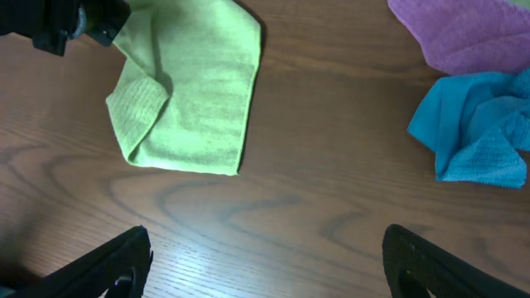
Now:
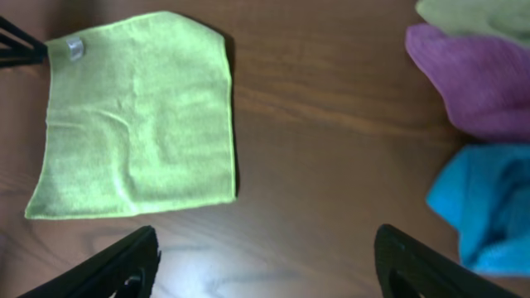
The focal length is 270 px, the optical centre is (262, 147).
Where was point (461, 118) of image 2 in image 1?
[435, 58]
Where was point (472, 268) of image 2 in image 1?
[445, 177]
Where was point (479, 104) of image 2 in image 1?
[450, 44]
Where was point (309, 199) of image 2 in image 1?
[306, 135]
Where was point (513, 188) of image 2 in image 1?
[477, 106]
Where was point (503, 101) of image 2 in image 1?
[468, 39]
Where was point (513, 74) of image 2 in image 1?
[476, 15]
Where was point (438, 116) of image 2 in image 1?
[416, 60]
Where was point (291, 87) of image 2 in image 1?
[288, 41]
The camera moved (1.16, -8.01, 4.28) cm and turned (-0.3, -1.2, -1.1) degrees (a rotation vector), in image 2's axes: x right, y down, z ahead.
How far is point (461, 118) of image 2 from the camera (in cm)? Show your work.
Match in image 1: (435, 58)
Lens distortion: small
Without the rotation = (435, 58) rotated by (0.3, 1.2, 1.1) degrees = (445, 59)
Shift in y = 59 − 118 = -59 px
Pixels from centre = 59 − 147 = -88 px
Depth = (focal length × move down − pixels from centre × move ahead) ÷ shift = (270 × (-8.01) − (-88) × 4.28) ÷ (-59) = (-2162.7 − (-376.64)) ÷ (-59) = -1786.06 ÷ (-59) = 30.3 cm
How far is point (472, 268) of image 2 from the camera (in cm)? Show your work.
Match in image 1: (445, 177)
Lens distortion: small
Without the rotation = (445, 177) rotated by (0.3, 1.2, 1.1) degrees = (453, 180)
Shift in y = 180 − 268 = -88 px
Pixels from centre = 180 − 147 = 33 px
Depth = (focal length × move down − pixels from centre × move ahead) ÷ shift = (270 × (-8.01) − 33 × 4.28) ÷ (-88) = (-2162.7 − 141.24) ÷ (-88) = -2303.94 ÷ (-88) = 26.2 cm
